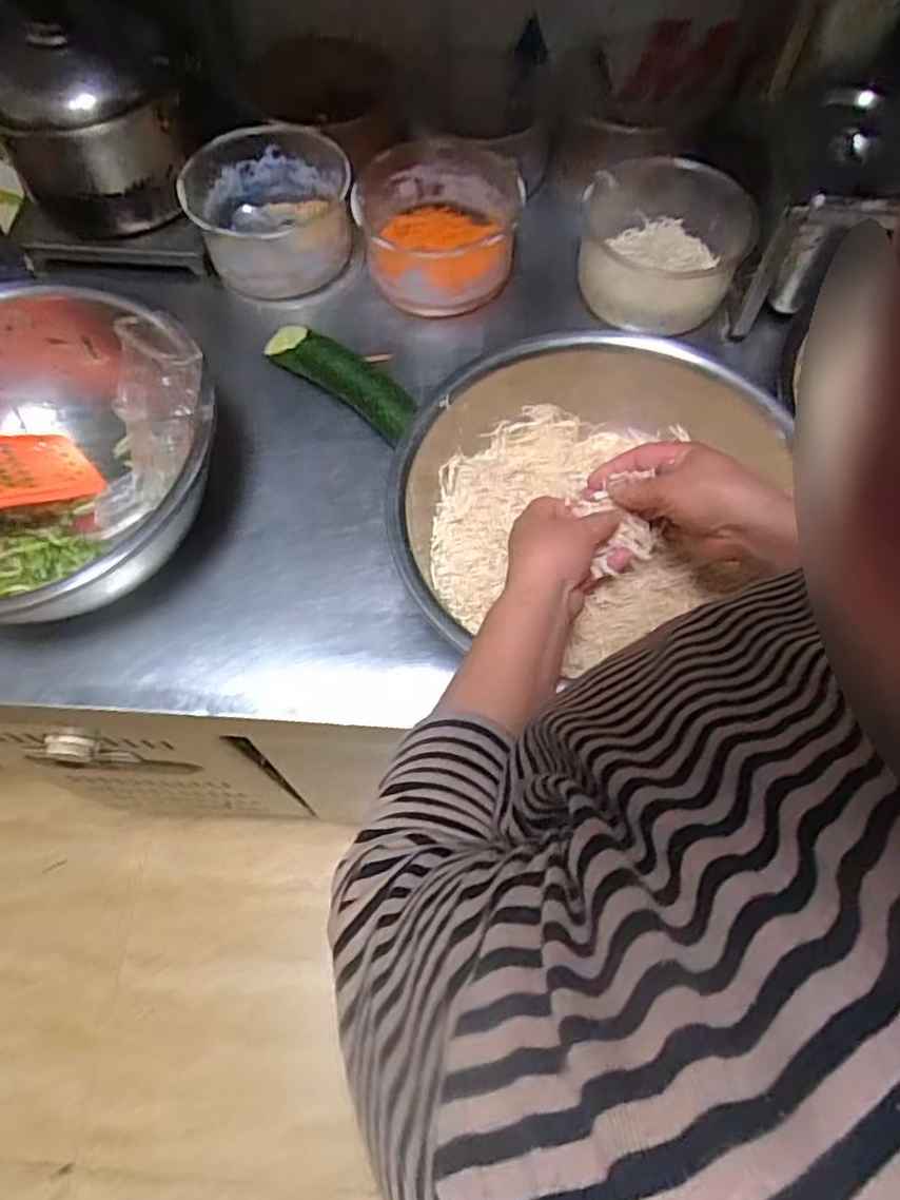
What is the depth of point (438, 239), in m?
0.76
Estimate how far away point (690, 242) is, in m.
0.73
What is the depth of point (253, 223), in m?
0.76
